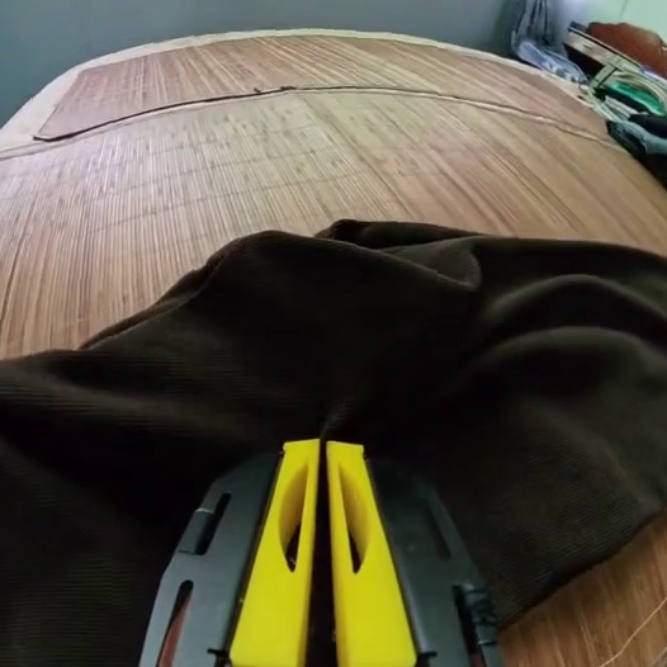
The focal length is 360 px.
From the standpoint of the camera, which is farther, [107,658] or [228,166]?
[228,166]

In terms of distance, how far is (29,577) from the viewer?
112 mm

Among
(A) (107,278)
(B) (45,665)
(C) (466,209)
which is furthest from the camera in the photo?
(C) (466,209)

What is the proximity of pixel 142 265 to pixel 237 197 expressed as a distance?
124 millimetres

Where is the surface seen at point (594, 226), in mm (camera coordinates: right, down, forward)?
(373, -186, 454)

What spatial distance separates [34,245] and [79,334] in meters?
0.171

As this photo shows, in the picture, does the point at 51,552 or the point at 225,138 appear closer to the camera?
the point at 51,552

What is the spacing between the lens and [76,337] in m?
0.251

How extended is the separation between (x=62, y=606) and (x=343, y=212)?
0.384 m

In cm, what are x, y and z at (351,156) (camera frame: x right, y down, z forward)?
(2.3, -22.4, 43.9)

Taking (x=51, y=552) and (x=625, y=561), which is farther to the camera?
(x=625, y=561)

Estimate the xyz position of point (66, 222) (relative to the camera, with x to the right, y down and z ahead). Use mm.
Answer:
(-289, -148, 340)

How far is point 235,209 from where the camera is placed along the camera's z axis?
353 mm

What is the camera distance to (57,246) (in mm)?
315

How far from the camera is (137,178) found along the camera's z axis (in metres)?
0.390

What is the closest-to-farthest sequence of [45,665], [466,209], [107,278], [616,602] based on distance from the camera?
[45,665]
[616,602]
[107,278]
[466,209]

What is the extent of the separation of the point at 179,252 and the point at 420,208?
246 mm

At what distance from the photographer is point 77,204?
0.360 meters

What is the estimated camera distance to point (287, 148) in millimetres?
439

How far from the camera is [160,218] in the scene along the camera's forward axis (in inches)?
13.43

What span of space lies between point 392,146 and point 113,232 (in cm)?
35.8

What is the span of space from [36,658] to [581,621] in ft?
1.109

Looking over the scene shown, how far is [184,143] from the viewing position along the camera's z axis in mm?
444
